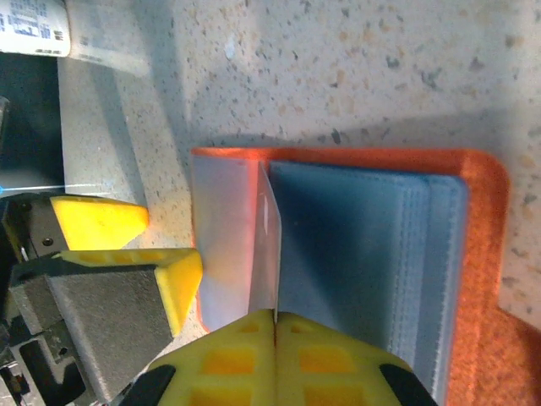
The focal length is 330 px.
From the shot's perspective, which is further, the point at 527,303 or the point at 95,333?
the point at 95,333

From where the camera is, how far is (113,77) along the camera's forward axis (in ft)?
0.906

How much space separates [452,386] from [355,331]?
0.027 meters

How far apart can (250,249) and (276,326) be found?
62 millimetres

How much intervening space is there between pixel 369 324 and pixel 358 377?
3.8cm

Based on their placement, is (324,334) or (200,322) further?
(200,322)

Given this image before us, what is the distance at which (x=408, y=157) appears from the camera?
0.087m

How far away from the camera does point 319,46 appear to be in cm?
10.7

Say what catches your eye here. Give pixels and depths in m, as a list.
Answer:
- orange wallet (483,254): 0.075 m

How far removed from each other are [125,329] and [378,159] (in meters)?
0.112

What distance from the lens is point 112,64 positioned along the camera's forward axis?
27.7 centimetres

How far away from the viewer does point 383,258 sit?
0.089 metres

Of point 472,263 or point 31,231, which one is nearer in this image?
point 472,263

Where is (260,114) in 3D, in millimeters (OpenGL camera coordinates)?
(-4, 37, -133)

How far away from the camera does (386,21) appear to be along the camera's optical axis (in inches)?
3.48

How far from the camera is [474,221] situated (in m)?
0.076

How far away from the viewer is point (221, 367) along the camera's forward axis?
0.229 feet

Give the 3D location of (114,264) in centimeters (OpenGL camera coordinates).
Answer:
(-6.2, -2.3, -13.0)
